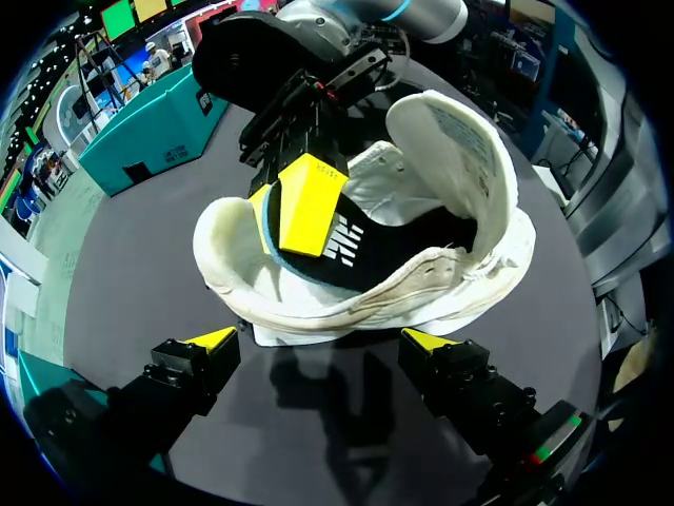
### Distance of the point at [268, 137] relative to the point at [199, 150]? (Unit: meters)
approx 0.279 meters

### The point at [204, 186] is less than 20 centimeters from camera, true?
No

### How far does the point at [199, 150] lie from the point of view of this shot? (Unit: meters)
I'd say 0.313 meters.

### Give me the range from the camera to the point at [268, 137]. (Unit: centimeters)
13.2 centimeters from the camera.

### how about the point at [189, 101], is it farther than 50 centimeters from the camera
No

